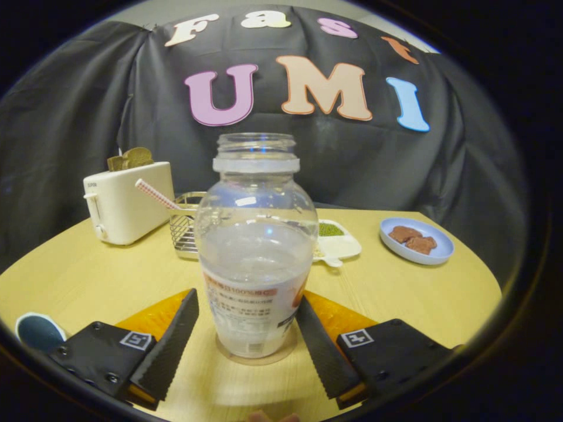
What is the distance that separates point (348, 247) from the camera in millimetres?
288

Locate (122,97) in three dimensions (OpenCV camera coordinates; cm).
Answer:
(-68.9, -63.1, 49.1)

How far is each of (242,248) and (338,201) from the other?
2.089ft

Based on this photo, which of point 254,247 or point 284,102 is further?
point 284,102

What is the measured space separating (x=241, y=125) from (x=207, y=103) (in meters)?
0.18

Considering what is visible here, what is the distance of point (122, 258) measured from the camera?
0.754 ft

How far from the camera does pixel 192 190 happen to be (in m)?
0.70

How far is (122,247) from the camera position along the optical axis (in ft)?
0.85

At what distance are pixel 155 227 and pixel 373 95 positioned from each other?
2.737 ft

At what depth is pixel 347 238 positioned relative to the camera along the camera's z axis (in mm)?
310

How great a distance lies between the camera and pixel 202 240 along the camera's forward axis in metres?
0.08

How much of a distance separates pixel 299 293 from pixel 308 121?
25.10 inches

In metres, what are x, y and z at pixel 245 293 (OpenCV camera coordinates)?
(-0.015, 0.042, 0.077)

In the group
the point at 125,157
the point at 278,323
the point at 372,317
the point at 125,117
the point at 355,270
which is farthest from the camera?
the point at 125,117

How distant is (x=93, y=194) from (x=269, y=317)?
0.35 m

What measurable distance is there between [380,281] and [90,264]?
18.32 inches

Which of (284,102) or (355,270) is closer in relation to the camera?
(355,270)

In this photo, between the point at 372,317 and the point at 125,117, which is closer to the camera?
the point at 372,317

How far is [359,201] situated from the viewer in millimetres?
657

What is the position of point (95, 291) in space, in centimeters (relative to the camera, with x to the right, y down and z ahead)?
(-25.1, 12.9, 14.6)

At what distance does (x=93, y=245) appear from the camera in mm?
243

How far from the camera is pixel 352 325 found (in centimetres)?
8.3

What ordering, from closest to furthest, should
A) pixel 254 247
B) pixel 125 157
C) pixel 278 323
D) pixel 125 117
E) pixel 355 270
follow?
pixel 254 247
pixel 278 323
pixel 355 270
pixel 125 157
pixel 125 117
